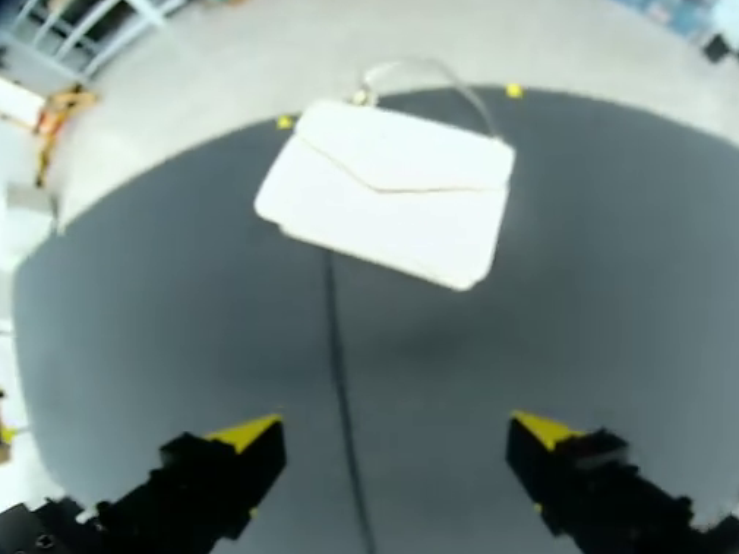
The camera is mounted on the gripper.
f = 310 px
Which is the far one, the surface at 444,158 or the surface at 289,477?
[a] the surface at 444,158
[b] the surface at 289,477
[b]
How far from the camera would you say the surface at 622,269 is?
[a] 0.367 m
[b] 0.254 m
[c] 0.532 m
[b]
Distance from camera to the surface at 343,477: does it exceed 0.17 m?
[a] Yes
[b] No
[a]
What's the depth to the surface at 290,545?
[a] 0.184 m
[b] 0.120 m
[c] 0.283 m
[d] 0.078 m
[c]
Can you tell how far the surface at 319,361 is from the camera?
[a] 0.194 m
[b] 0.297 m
[b]
